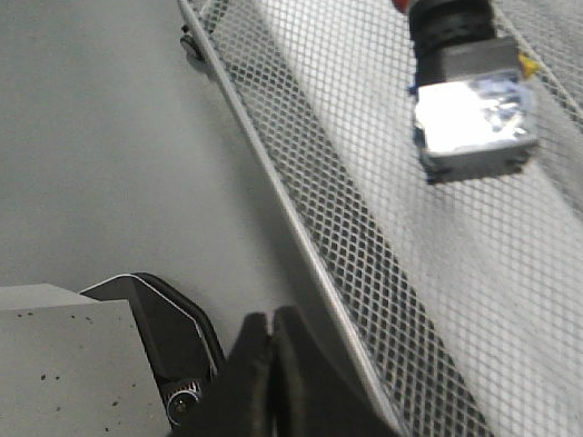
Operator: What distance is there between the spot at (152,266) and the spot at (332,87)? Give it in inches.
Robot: 30.3 in
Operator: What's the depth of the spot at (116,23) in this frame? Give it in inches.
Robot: 47.9 in
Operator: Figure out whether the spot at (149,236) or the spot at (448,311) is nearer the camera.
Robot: the spot at (448,311)
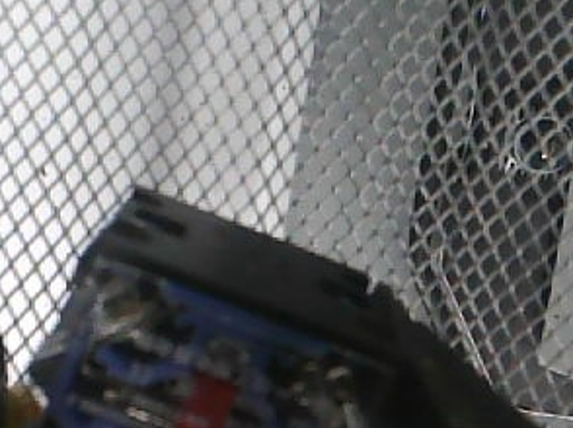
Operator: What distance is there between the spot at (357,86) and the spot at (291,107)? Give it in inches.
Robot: 0.7 in
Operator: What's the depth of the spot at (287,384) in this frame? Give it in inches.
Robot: 4.1 in
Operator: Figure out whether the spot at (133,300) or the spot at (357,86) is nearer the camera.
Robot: the spot at (133,300)
